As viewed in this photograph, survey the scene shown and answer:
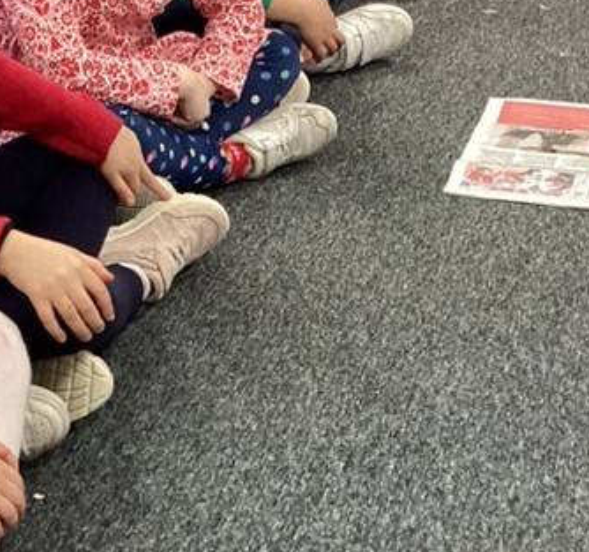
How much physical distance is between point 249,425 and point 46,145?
38cm

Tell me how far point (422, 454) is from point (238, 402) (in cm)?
20

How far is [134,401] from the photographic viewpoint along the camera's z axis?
1417mm

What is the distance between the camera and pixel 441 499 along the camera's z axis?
1.27m

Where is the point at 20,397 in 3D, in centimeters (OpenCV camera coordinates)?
(-24, 11, 122)

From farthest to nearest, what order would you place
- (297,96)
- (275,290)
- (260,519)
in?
(297,96)
(275,290)
(260,519)

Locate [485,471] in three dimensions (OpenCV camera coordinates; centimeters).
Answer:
(18, 18, 131)

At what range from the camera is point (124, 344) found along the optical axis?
1.52 metres

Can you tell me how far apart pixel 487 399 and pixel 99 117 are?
0.50 meters

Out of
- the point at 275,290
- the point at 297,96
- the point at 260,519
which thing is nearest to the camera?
the point at 260,519

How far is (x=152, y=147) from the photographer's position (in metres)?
1.73

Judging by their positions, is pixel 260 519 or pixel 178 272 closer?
pixel 260 519

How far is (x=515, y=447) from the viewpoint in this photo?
1347 mm

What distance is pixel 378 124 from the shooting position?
6.80 feet

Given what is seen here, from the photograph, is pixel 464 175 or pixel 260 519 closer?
pixel 260 519

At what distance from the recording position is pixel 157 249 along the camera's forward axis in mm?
1595

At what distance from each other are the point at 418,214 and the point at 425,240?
0.08 m

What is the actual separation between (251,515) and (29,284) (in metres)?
0.29

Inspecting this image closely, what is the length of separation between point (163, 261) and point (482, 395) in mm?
397

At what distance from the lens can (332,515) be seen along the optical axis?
1.25 metres

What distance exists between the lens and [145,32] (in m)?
1.81

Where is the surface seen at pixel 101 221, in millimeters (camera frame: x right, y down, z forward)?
(-206, -59, 1488)

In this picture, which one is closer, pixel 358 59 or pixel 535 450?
pixel 535 450
